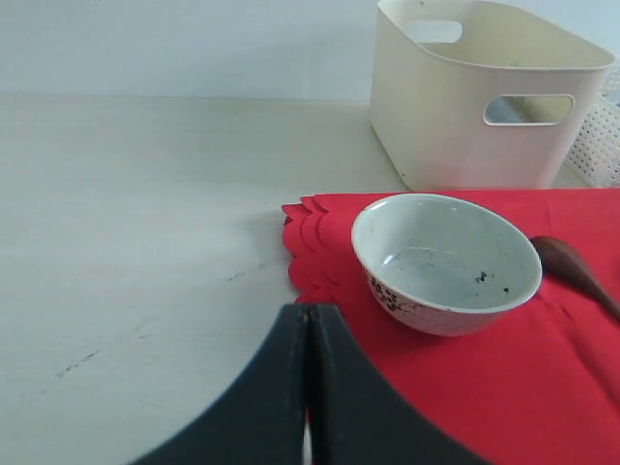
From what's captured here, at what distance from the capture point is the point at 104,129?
0.567 metres

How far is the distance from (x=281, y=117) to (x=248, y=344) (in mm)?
353

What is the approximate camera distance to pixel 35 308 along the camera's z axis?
0.347m

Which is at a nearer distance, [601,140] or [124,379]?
[124,379]

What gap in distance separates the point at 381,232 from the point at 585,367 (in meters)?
0.153

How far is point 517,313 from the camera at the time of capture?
338mm

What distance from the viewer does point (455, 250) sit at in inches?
14.07

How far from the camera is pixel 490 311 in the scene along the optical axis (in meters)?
0.264

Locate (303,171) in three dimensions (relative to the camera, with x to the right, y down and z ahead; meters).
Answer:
(-0.007, -0.063, 0.495)

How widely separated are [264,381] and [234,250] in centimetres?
31.9

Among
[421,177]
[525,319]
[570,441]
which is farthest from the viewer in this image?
[421,177]

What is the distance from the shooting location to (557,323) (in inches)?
13.09

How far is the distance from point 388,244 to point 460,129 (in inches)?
4.98

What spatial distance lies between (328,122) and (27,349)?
402 millimetres

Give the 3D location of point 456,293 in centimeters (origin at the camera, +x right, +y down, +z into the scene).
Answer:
(10.3, 4.3, 34.1)

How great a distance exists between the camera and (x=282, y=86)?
0.638m

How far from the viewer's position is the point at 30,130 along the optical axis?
0.565 m

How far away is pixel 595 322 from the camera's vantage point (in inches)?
13.08

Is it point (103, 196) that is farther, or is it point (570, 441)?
point (103, 196)

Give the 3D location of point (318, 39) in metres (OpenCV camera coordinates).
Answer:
(0.011, -0.245, 0.600)

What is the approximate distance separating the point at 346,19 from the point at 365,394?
585 millimetres

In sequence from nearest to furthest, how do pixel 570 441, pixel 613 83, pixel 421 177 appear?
pixel 570 441
pixel 421 177
pixel 613 83

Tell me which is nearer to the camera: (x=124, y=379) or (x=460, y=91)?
(x=124, y=379)
